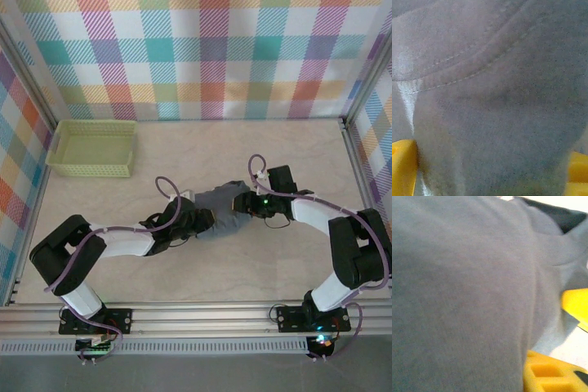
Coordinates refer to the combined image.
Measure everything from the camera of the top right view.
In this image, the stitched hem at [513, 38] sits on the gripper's right.
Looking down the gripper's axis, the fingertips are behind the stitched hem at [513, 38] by 7 mm.
